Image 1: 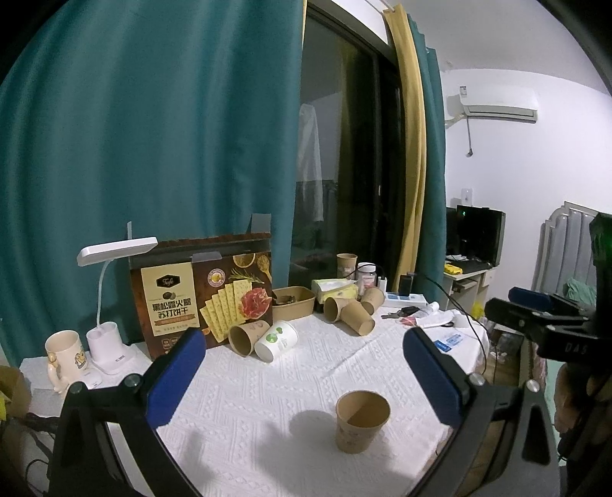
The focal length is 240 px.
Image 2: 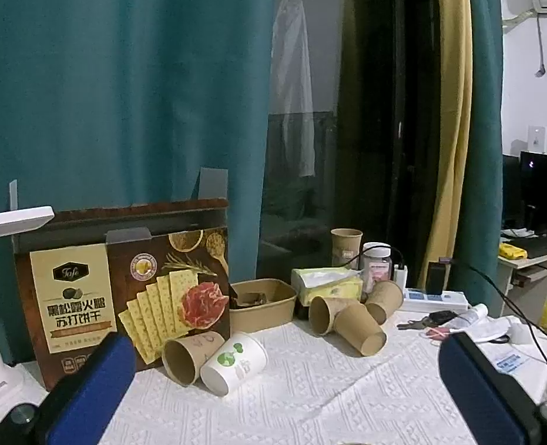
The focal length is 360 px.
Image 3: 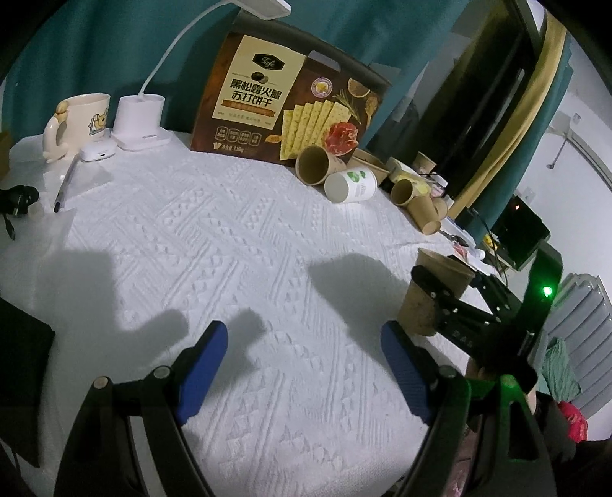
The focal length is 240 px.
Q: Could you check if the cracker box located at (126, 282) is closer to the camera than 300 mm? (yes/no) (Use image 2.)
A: no
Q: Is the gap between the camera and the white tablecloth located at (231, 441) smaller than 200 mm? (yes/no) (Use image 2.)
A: no
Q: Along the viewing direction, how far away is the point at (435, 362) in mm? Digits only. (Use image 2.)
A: 546
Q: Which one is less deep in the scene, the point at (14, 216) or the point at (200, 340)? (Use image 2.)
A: point at (14, 216)
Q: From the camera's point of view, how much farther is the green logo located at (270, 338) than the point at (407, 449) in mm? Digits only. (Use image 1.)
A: 233
